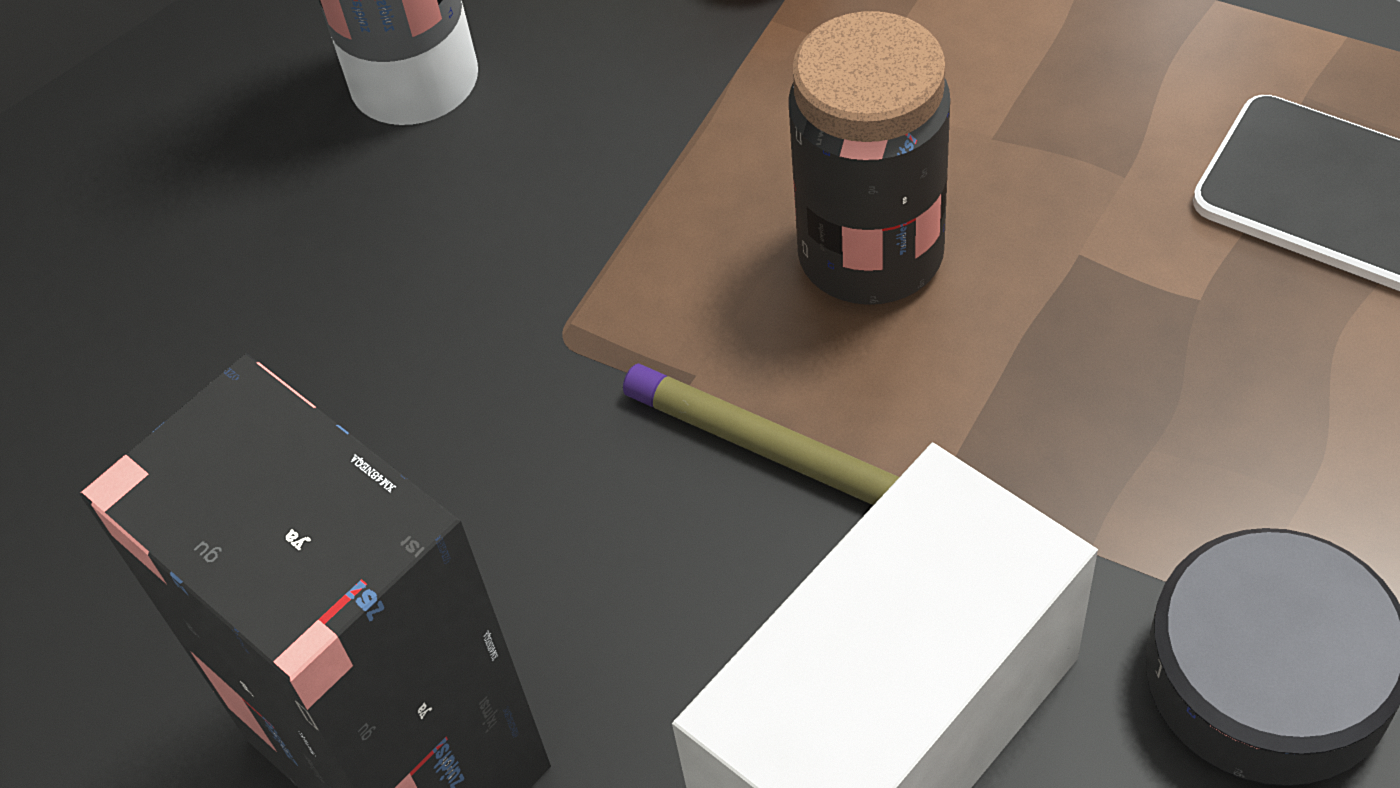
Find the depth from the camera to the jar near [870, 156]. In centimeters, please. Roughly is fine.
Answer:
Depth: 69 cm.
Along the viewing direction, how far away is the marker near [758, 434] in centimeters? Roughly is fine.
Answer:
About 72 cm.
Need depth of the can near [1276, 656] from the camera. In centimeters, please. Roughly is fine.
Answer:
62 cm or so.
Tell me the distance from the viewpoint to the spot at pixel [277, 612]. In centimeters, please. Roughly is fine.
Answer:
51 cm or so.
